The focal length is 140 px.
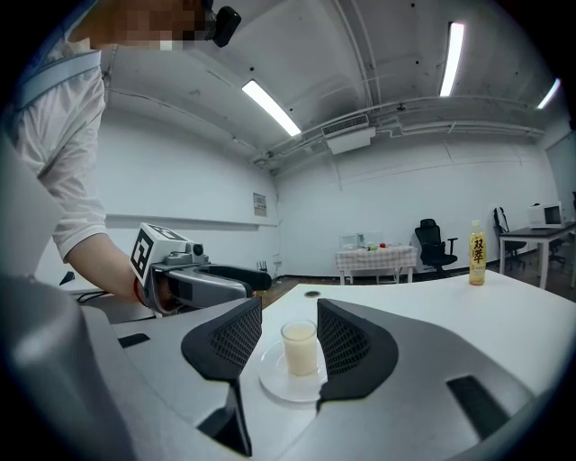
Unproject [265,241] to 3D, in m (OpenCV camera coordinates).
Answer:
(-0.574, 0.236, 3.144)

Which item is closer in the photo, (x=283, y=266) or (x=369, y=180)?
(x=369, y=180)

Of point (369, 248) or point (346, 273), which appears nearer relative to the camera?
point (369, 248)

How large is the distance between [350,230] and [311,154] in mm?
2039

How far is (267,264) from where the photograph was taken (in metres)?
3.117

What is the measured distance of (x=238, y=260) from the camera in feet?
8.137

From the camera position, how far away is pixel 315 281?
2904 mm

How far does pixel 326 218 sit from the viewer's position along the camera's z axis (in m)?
2.948

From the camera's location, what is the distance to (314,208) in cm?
308.8

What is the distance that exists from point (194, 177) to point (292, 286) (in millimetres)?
2712

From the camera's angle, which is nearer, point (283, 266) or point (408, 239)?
point (408, 239)

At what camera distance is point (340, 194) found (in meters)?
2.772

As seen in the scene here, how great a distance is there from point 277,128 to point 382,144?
2208 mm

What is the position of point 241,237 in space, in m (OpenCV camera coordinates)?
(-0.957, 0.110, 2.622)

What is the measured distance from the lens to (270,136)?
2.473 metres

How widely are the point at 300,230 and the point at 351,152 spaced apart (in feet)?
7.056

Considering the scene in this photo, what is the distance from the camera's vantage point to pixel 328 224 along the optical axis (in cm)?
292.9
